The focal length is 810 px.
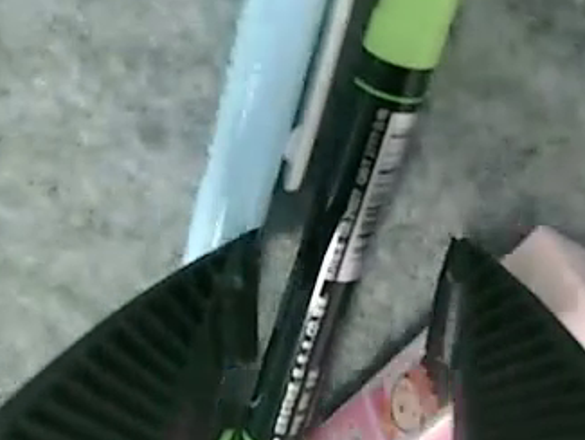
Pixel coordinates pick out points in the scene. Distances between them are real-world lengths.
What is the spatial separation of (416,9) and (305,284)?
0.046 metres

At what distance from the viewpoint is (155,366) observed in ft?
0.334

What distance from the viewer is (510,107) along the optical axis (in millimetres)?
117

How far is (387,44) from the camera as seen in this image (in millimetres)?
108

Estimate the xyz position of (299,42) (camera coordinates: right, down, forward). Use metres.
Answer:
(0.001, -0.025, 0.111)

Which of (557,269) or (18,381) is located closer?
(557,269)

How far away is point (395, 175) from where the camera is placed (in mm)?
120

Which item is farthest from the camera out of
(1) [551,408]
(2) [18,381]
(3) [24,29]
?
(2) [18,381]

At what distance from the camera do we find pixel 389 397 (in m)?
0.134

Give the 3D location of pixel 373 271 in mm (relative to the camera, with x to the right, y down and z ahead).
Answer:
(13, 8, 132)

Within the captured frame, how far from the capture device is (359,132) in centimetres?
11.4

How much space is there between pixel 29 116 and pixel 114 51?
1.7cm

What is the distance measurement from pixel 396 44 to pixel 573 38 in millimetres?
26

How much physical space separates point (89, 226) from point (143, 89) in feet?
0.084

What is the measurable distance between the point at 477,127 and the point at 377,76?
1.9 centimetres

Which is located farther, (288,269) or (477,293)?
(288,269)

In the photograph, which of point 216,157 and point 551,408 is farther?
point 216,157

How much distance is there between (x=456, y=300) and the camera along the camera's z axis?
0.113 meters

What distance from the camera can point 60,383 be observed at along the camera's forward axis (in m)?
0.097

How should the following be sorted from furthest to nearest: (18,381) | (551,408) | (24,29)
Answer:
(18,381)
(24,29)
(551,408)

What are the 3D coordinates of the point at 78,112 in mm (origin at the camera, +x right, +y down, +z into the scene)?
(-32, -16, 122)

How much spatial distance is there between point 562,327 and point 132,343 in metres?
0.055

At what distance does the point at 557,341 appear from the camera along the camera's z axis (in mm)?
104
